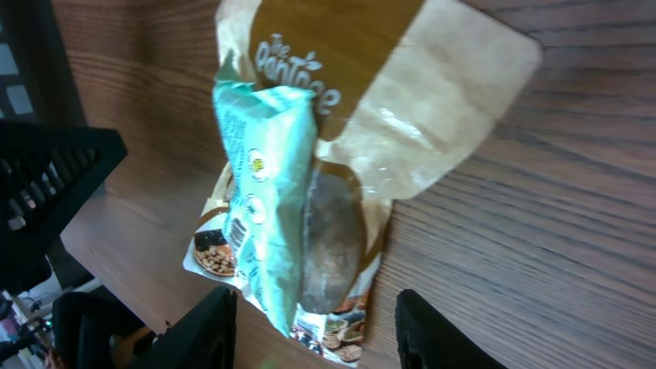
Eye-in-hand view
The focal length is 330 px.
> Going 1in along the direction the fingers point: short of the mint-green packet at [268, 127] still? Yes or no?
Yes.
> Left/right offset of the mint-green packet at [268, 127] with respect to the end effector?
Left: 0.020m.
